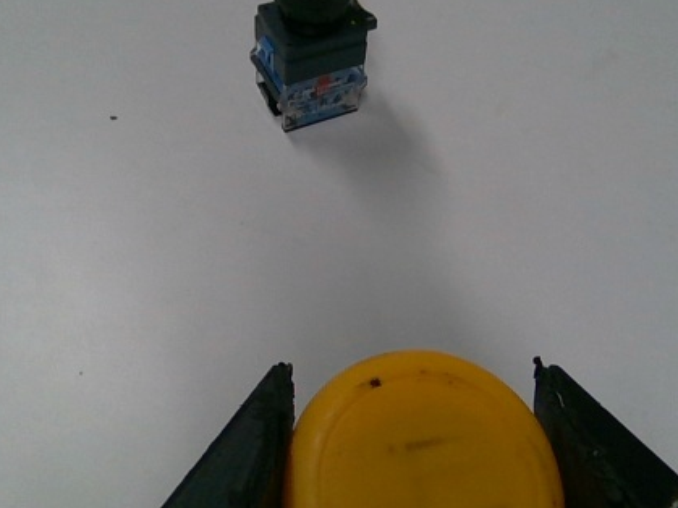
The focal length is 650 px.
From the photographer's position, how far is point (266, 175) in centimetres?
23.2

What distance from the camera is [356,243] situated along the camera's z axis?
0.220 metres

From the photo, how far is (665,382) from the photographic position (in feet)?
0.670

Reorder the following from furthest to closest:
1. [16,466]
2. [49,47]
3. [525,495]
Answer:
1. [49,47]
2. [16,466]
3. [525,495]

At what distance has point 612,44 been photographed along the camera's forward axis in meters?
0.290

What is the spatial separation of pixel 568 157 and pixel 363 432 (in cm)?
19.9

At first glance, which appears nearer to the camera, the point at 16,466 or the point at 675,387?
the point at 16,466

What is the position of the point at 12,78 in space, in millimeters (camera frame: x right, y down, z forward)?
(-125, -67, 245)

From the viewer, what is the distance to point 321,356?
0.648 feet

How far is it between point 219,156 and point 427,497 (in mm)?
177

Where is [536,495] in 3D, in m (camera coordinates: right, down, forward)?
(0.025, 0.030, 0.080)

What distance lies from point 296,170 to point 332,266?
0.136 ft

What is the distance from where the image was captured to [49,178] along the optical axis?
22.3 cm

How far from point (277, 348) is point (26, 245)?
0.089 metres

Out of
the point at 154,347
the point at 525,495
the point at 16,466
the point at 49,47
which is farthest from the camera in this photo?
the point at 49,47

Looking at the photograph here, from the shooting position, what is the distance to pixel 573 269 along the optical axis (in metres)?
0.223

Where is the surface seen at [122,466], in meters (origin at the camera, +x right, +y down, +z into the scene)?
(-0.059, 0.058, 0.175)

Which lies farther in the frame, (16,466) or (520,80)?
(520,80)

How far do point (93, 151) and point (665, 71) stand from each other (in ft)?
0.802

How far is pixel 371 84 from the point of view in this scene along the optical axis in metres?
0.261

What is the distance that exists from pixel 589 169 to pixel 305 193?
11.2cm

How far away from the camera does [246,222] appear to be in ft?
0.723

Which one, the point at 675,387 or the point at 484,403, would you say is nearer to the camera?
the point at 484,403
